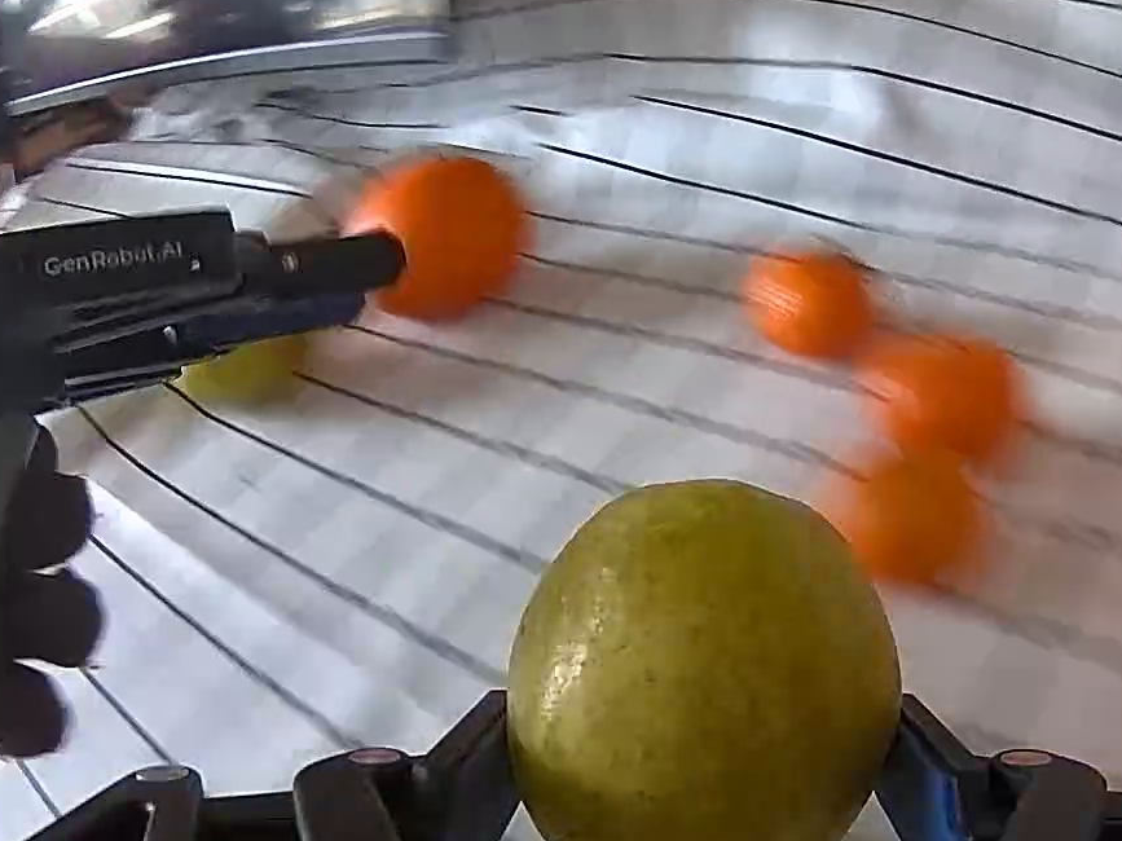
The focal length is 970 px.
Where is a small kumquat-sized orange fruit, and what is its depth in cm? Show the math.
Location: (812, 302)
Edge pixels: (746, 303), (871, 303)
Span in pixels = 871 - 746 = 125 px
Real span ≈ 4.6 cm
Distance from the camera = focal length * real span / span in pixels = 970 * 4.6 / 125 = 35.7 cm
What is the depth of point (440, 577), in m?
0.29
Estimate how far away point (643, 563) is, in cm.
10.8
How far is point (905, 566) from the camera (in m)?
0.25
